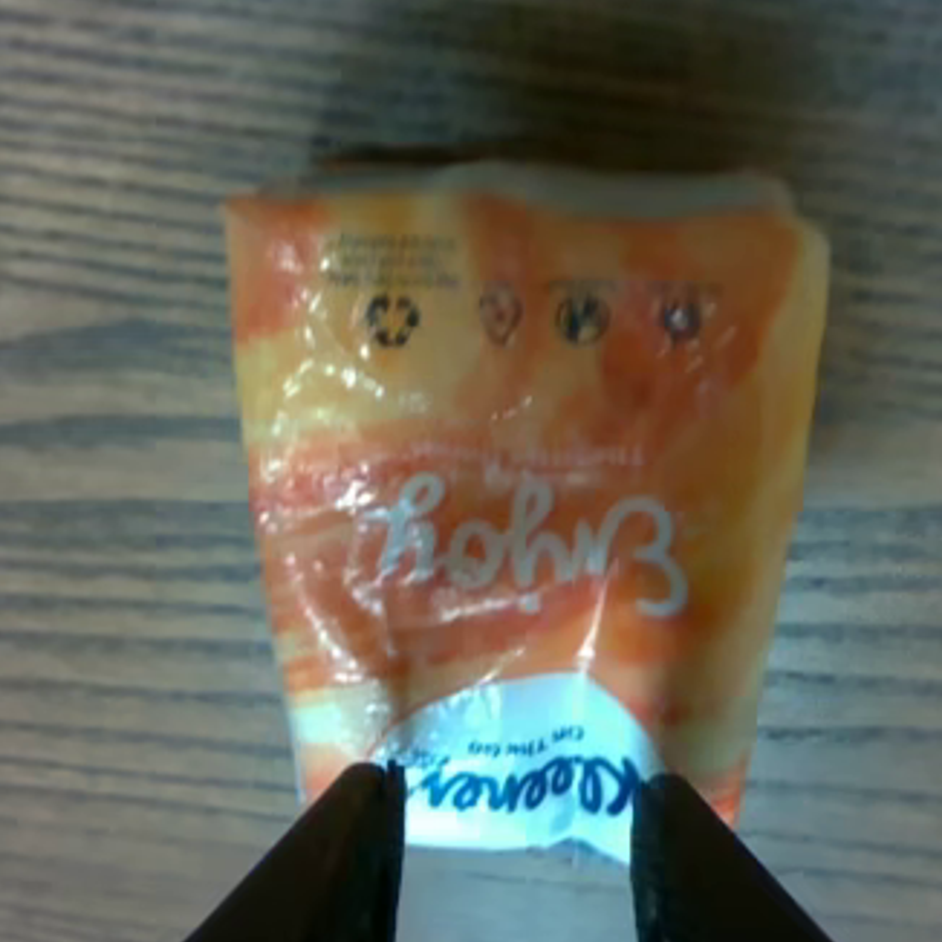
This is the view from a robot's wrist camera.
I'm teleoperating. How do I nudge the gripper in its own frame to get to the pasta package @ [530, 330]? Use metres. right 0.001, up 0.048, forward 0.009
